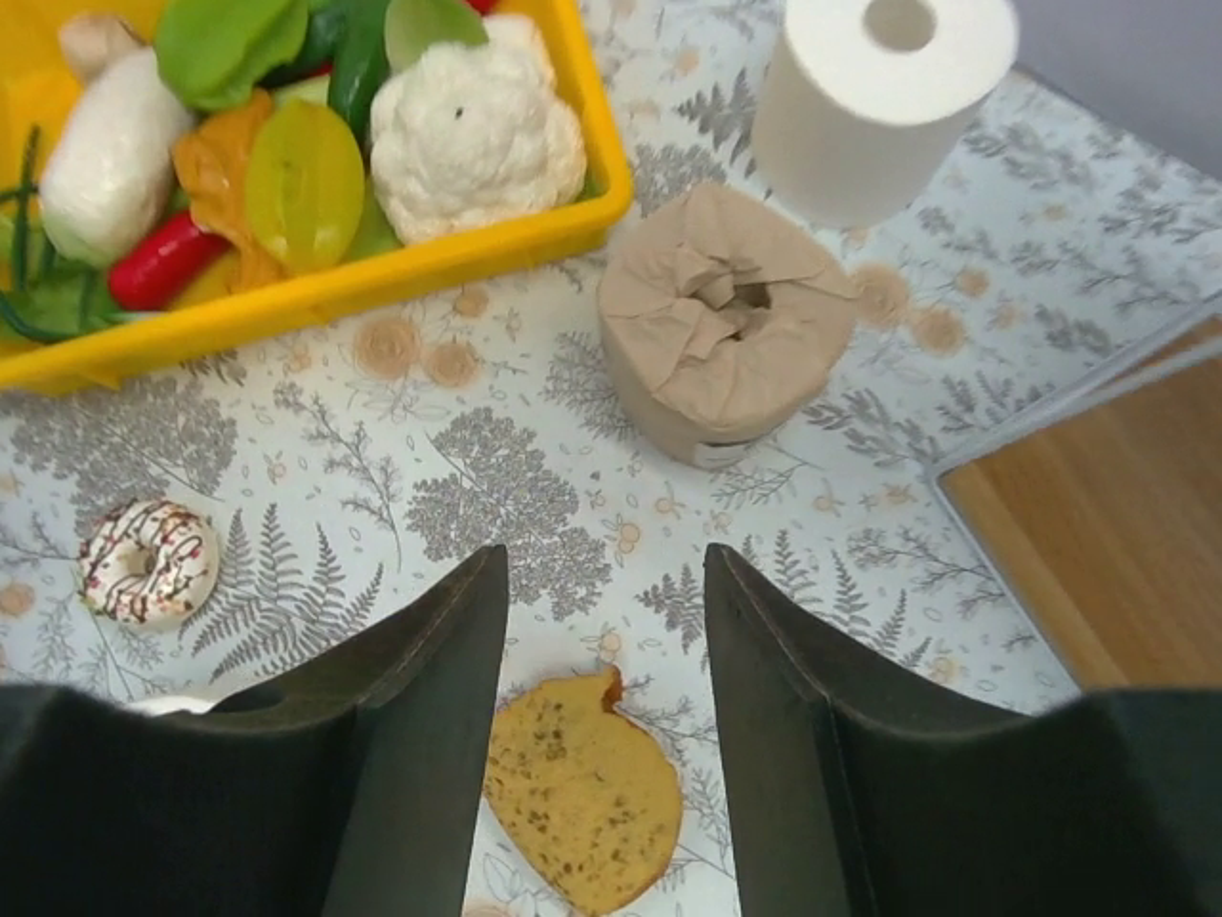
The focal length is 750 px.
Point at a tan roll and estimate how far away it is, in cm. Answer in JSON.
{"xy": [722, 304], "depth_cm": 32.9}
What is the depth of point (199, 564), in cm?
39.0
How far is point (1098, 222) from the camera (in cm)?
44.4
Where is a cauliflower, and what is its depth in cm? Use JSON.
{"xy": [478, 142], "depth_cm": 36.6}
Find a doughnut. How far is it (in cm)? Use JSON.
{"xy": [149, 558], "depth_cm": 39.5}
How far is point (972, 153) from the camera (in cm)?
45.5
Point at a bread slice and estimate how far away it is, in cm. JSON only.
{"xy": [583, 791], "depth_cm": 36.6}
